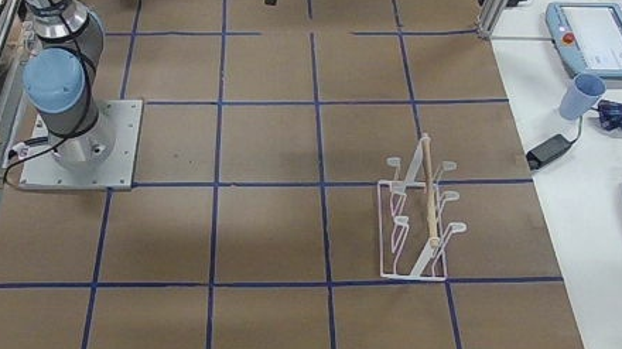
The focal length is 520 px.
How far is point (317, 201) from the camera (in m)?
1.155
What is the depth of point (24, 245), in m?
1.107
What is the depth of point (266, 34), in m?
1.424
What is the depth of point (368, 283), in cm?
106.0
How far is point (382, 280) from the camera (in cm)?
106.1
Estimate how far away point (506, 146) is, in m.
1.222
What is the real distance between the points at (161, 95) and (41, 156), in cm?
32.2
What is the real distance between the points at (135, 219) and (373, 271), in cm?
52.2
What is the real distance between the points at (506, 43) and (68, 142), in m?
1.227
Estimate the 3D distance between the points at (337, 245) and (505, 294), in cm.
34.7
